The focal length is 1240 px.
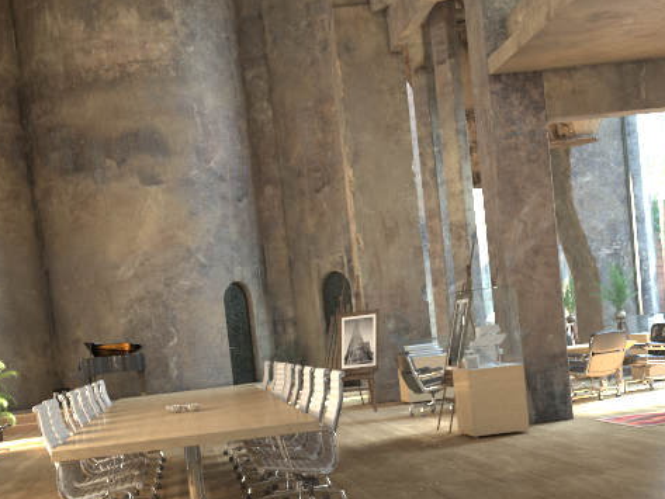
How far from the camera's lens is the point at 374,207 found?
68.4 feet

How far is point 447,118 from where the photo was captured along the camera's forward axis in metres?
20.3

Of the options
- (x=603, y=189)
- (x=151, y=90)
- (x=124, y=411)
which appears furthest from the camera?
(x=151, y=90)

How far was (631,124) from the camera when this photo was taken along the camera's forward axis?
3225 cm

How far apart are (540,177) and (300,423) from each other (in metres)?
7.36

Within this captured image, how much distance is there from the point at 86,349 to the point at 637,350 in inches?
507

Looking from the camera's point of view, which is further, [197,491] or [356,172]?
[356,172]

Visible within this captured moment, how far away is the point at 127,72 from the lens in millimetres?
26999

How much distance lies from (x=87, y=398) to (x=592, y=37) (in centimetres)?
606

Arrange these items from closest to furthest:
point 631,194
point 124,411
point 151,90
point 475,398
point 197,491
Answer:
point 197,491, point 124,411, point 475,398, point 151,90, point 631,194

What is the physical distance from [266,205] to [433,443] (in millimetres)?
16766

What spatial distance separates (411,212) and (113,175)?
8500 mm

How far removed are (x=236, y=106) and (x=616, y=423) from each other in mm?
17234

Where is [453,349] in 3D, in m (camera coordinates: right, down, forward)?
(4.04, 3.33, 41.48)

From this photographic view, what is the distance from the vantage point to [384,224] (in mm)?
20838

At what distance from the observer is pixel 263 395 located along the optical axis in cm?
1134

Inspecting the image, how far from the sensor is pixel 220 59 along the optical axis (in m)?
28.1

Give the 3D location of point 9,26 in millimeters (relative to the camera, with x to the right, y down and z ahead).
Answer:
(-7194, -4891, 28450)

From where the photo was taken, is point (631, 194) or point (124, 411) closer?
point (124, 411)

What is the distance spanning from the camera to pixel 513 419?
12828 millimetres

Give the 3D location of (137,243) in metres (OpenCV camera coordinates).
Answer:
(-4.19, -0.11, 26.75)

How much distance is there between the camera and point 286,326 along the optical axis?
2894 centimetres

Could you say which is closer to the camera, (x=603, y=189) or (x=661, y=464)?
(x=661, y=464)
